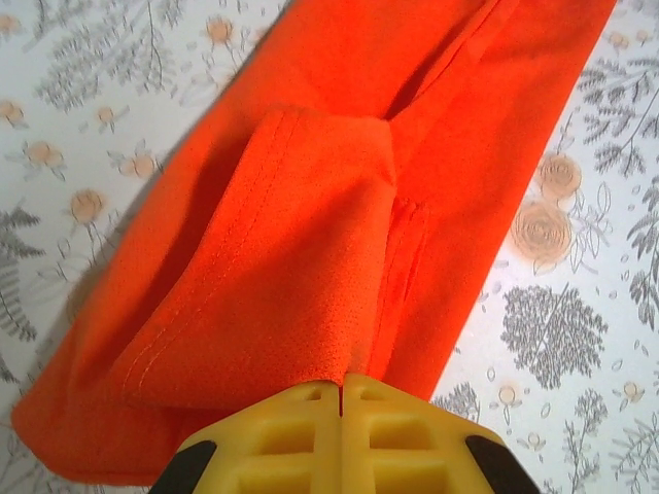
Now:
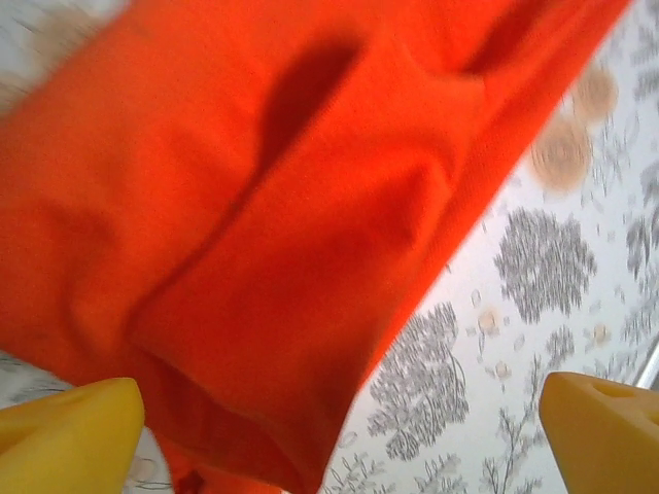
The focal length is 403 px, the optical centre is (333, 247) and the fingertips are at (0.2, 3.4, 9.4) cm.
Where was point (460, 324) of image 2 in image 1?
[481, 400]
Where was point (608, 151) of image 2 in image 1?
[586, 219]
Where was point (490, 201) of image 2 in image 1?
[483, 284]
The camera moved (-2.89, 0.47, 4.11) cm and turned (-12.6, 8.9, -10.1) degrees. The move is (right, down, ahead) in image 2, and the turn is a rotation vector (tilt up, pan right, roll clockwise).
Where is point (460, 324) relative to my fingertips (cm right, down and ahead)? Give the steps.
Match in image 1: (481, 400)
Lens distortion: small
Corrected for the turn = (481, 400) rotated by (12.6, -8.9, 10.1) degrees = (388, 317)
Disparity in x = 388 − 460 = -72 px
Pixels from centre = 388 − 333 = 55 px
Depth = (focal length × move right − pixels from centre × move ahead) / disparity = (403 × (-2.89) − 55 × 4.11) / (-72) = (-1164.67 − 226.05) / (-72) = -1390.72 / (-72) = 19.3 cm
Right of the camera = (x − centre x) × depth / focal length = (460 − 333) × 19.3 / 403 = 6.1 cm
Down from the camera = (y − centre y) × depth / focal length = (324 − 247) × 19.3 / 403 = 3.7 cm
Offset = (right, down, depth) − fingertips = (6.1, 3.7, 19.3) − (0.2, 3.4, 9.4) = (5.9, 0.3, 9.9) cm
Between the fingers? no
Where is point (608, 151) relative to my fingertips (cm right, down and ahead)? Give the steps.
Match in image 1: (586, 219)
Lens distortion: small
Corrected for the turn = (586, 219) rotated by (12.6, -8.9, 10.1) degrees = (520, 171)
Disparity in x = 520 − 608 = -88 px
Pixels from centre = 520 − 333 = 187 px
Depth = (focal length × move right − pixels from centre × move ahead) / disparity = (403 × (-2.89) − 187 × 4.11) / (-88) = (-1164.67 − 768.57) / (-88) = -1933.24 / (-88) = 22.0 cm
Right of the camera ≈ 15.3 cm
Down from the camera ≈ -5.3 cm
Offset = (right, down, depth) − fingertips = (15.3, -5.3, 22.0) − (0.2, 3.4, 9.4) = (15.1, -8.7, 12.6) cm
Between the fingers? no
